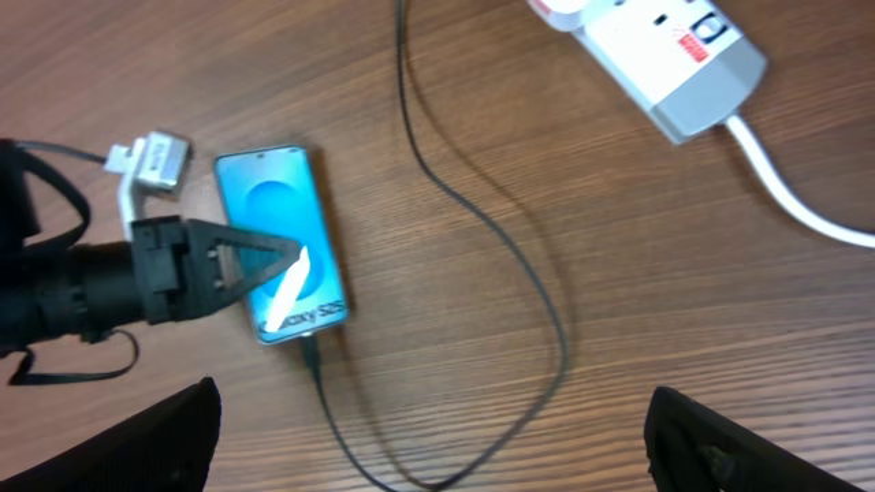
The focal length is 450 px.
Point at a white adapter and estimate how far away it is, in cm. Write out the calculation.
Pixel: (676, 53)
Endpoints: (684, 142), (764, 58)
Apparent size = √((764 - 684)² + (142 - 58)²) = 116 px
Real size ≈ 6.7 cm
Distance from the camera = focal length · real size / apparent size = 450 · 6.7 / 116 = 26.0 cm
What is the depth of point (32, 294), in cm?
26.1
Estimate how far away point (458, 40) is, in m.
0.34
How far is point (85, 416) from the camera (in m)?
0.44
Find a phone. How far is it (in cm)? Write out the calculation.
Pixel: (265, 179)
Endpoints: (260, 149), (304, 335)
Apparent size = √((304 - 260)² + (335 - 149)²) = 191 px
Real size ≈ 14.5 cm
Distance from the camera = focal length · real size / apparent size = 450 · 14.5 / 191 = 34.2 cm
